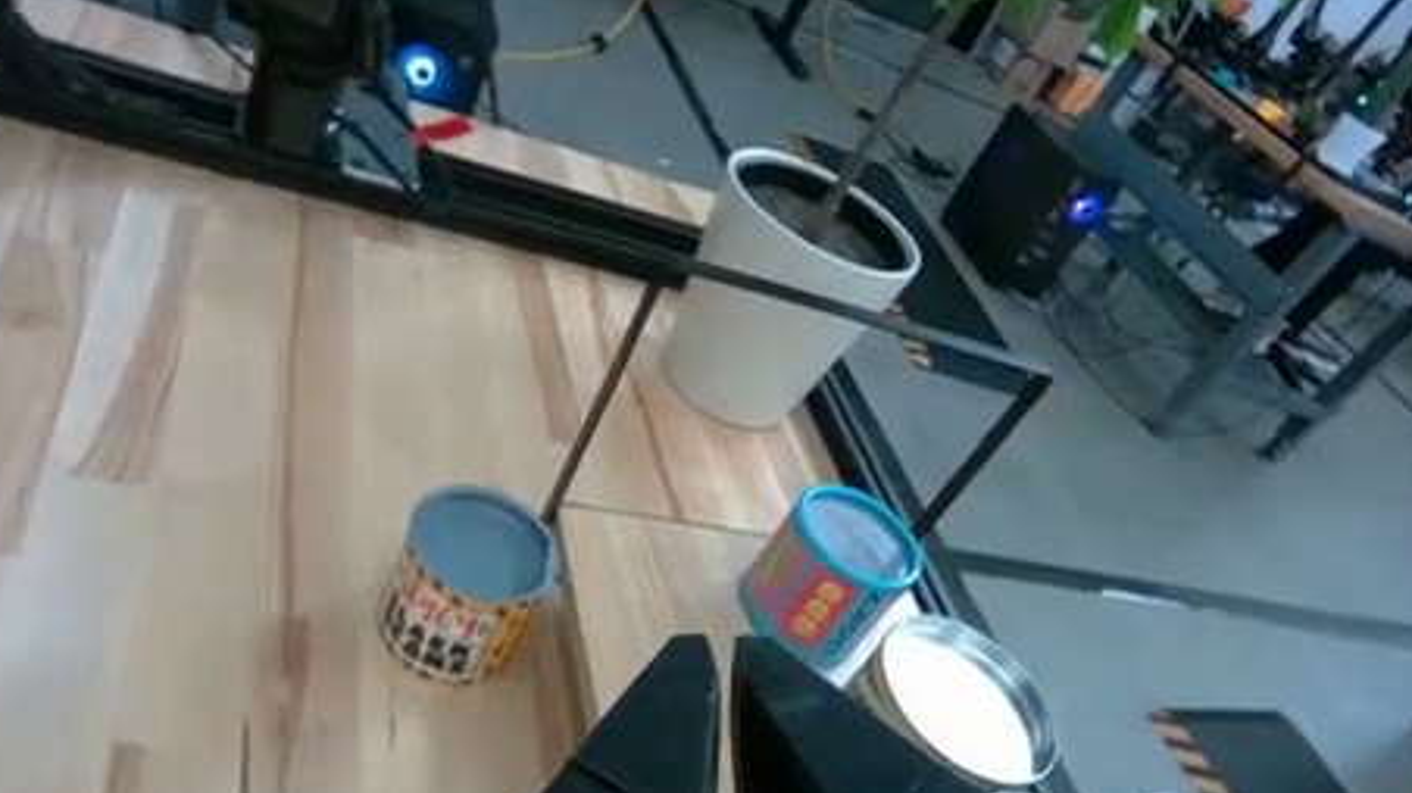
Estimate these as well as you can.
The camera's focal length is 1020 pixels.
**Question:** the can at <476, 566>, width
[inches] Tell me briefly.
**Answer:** About 2.3 in.

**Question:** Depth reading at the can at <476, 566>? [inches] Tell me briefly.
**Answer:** Maybe 16.1 in.

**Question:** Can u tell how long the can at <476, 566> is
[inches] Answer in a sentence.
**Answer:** My estimate is 3.2 in.

